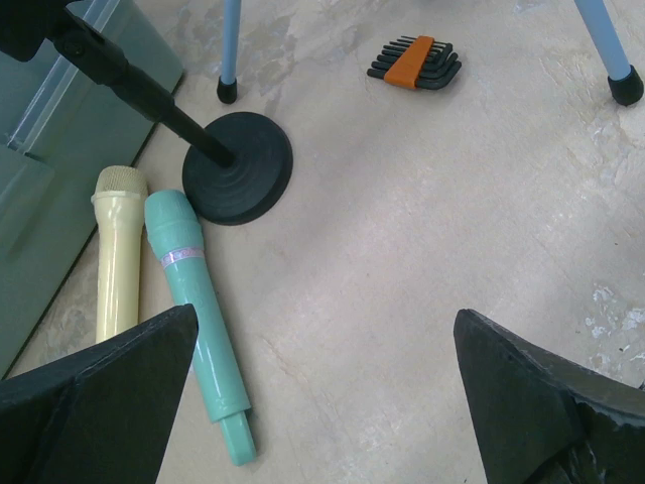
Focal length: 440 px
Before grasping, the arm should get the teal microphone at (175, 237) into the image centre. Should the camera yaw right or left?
left
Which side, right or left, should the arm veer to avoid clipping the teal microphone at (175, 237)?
right
